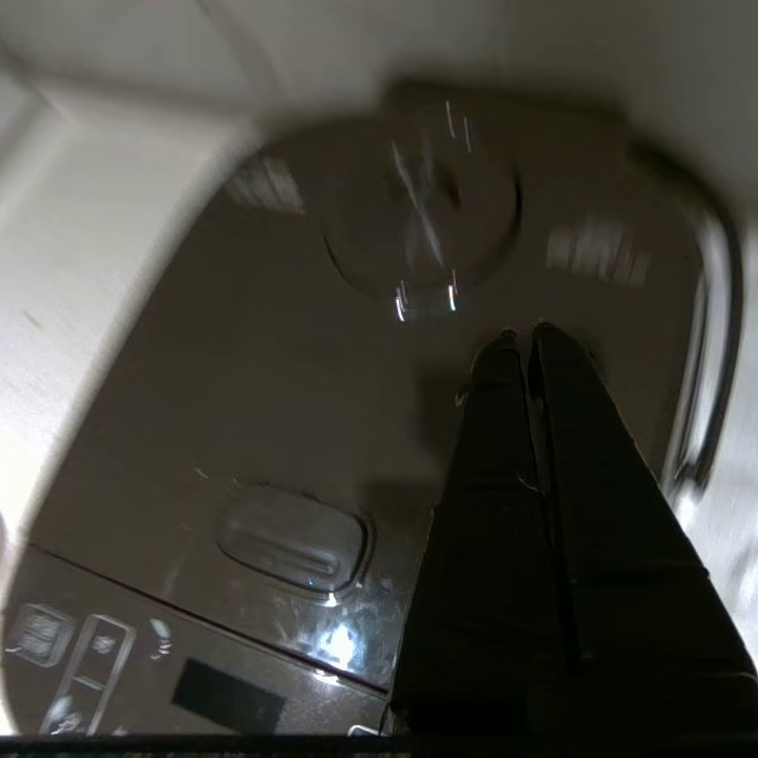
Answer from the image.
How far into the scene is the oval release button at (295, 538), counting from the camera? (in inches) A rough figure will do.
10 in, roughly.
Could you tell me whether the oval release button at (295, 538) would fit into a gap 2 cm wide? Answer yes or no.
No.
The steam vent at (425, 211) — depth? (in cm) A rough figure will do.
Close to 29 cm.
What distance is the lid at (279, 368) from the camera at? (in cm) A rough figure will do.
Somewhere near 27 cm.
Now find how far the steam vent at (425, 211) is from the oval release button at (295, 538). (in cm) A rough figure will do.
approx 14 cm
